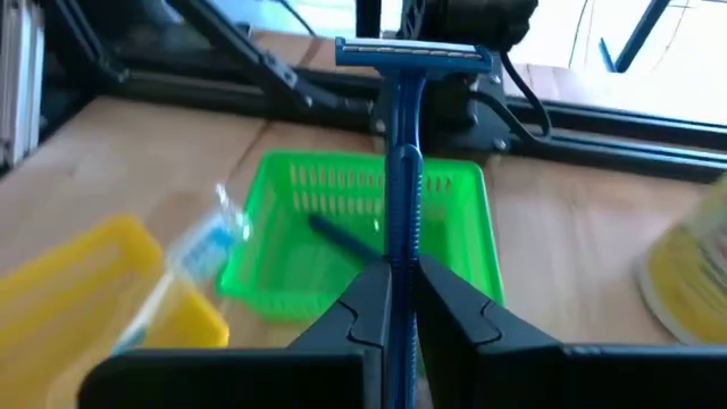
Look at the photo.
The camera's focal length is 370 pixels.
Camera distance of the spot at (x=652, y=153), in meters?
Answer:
0.332
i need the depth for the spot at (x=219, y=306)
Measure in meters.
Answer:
0.241
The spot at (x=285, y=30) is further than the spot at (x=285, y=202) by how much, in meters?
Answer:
0.221
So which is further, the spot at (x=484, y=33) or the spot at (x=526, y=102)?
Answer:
spot at (x=526, y=102)
